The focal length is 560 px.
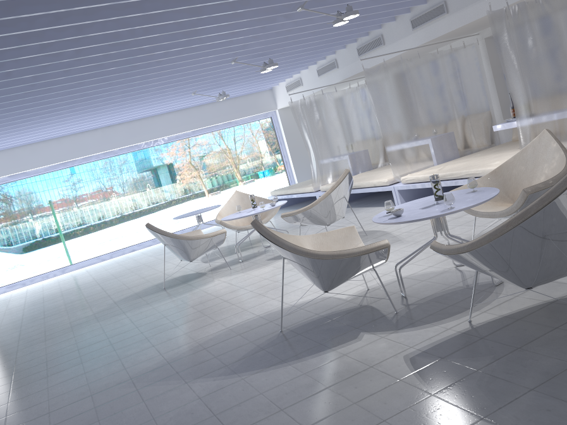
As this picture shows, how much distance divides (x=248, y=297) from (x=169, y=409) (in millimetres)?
1931

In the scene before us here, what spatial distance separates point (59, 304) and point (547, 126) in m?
6.05

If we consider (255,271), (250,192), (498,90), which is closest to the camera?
(255,271)

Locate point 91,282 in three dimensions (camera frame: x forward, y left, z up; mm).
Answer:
(8374, 2848, -1037)

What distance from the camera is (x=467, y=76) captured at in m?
7.77

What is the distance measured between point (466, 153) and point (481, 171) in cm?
209

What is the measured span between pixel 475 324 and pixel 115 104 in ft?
23.4

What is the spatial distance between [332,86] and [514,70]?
210 inches

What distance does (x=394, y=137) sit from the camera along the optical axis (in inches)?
287

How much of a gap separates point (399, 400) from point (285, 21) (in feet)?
15.2

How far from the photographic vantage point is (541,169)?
4200 millimetres

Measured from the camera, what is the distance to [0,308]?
8.32 metres

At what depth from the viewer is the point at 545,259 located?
8.25 ft

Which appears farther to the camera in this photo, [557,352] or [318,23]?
[318,23]

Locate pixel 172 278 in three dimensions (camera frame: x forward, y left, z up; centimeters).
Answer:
(679, 133, -80)

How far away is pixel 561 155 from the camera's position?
3990 millimetres

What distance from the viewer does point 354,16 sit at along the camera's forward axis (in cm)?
566

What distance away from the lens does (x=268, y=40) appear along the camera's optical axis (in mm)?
7051

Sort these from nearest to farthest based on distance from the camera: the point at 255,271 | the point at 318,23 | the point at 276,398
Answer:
the point at 276,398 → the point at 255,271 → the point at 318,23

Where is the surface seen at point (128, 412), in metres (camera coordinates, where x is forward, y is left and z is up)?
(3.06, 0.84, -1.08)

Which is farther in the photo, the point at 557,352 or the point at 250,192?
the point at 250,192

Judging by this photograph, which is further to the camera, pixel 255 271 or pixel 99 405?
pixel 255 271

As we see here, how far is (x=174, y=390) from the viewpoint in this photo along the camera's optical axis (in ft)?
10.5
